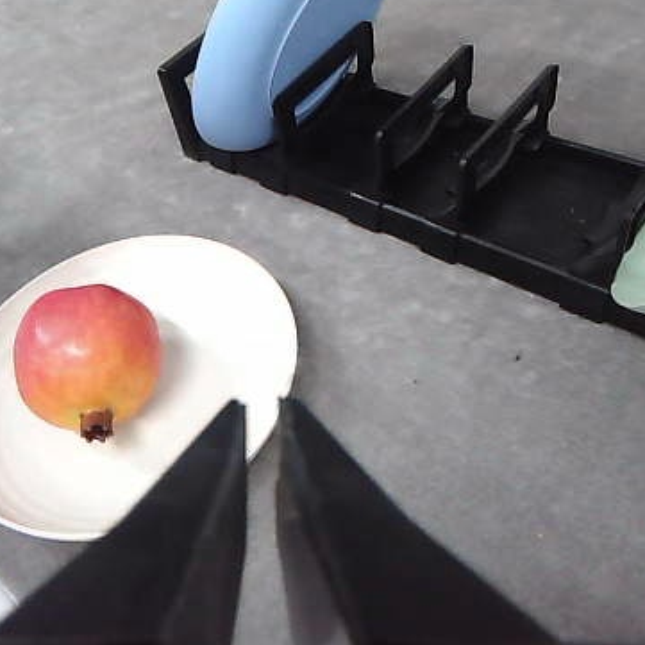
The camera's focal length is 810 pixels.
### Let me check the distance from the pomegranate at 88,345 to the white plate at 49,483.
78 mm.

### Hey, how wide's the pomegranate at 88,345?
78 mm.

